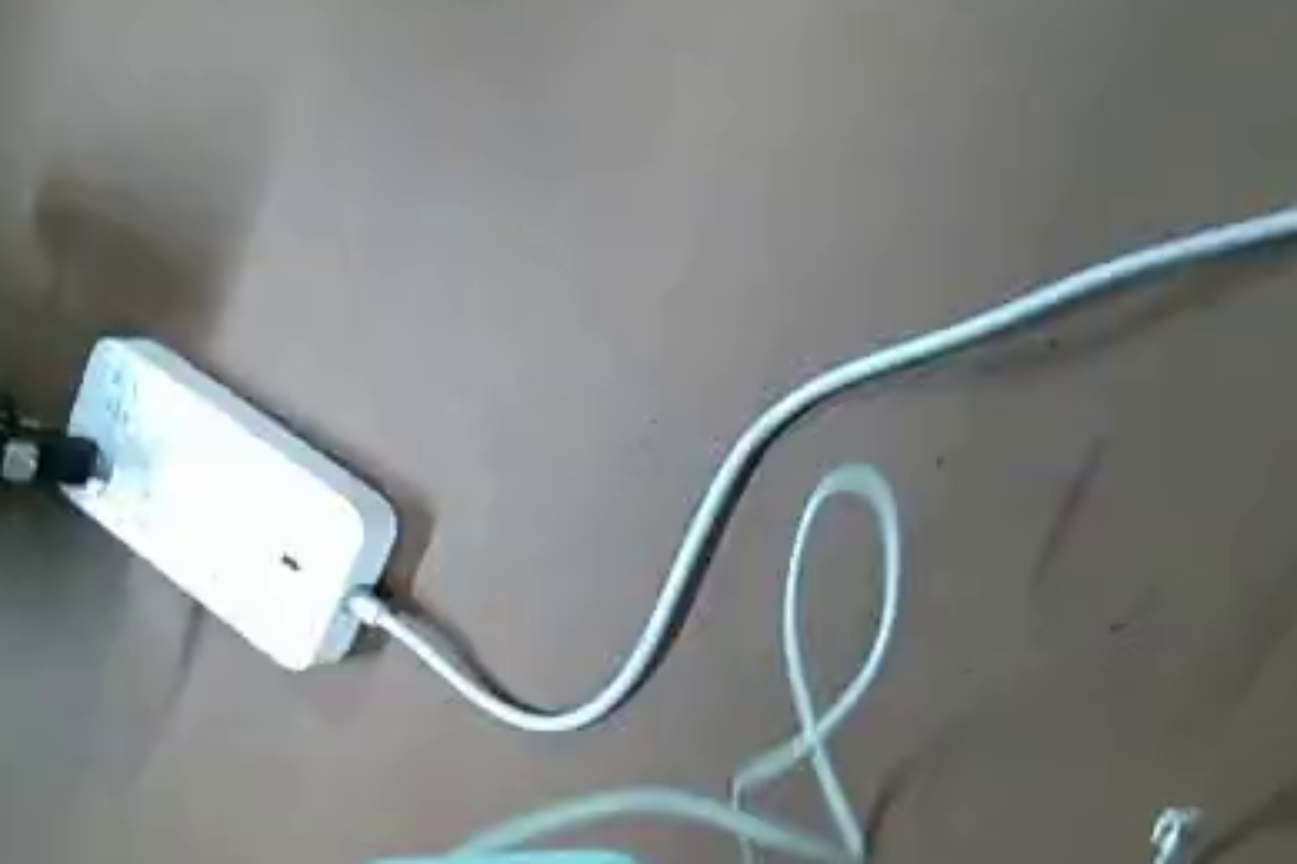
Measured side to side, is the power strip larger than 200 millimetres?
no

